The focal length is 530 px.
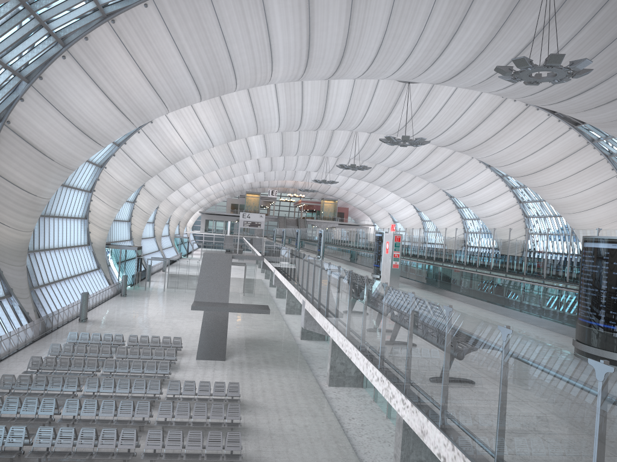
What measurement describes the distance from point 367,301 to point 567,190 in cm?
5018

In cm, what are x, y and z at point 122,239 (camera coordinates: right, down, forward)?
(-2072, 91, 5955)

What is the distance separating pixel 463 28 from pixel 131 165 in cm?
2865

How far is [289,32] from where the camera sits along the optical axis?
87.3 ft

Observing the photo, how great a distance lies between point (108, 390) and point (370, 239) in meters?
17.7

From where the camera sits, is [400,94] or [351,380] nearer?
[351,380]

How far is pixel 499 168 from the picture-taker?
54.3 meters

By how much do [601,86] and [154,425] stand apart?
3004 cm

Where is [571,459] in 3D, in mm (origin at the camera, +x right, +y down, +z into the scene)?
(1403, 1223, 2850)

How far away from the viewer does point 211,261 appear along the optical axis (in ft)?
99.3

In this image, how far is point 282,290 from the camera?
53.3 metres

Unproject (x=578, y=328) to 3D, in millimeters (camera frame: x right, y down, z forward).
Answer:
(4165, 1503, 8254)

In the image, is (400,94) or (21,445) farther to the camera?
(400,94)

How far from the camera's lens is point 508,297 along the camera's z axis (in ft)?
41.8

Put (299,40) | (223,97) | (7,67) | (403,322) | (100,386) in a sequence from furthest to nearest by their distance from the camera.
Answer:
(223,97) > (299,40) > (7,67) > (100,386) > (403,322)

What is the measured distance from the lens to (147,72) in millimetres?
26173

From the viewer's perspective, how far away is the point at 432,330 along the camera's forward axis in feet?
16.1

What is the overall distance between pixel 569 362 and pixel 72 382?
64.1 feet

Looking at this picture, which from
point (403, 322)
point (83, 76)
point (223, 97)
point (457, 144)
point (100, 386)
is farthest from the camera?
point (457, 144)

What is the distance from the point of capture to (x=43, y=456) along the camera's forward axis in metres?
13.6

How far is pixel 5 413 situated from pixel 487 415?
16733mm

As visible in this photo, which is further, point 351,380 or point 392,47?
point 392,47

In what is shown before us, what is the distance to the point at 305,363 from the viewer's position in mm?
27119
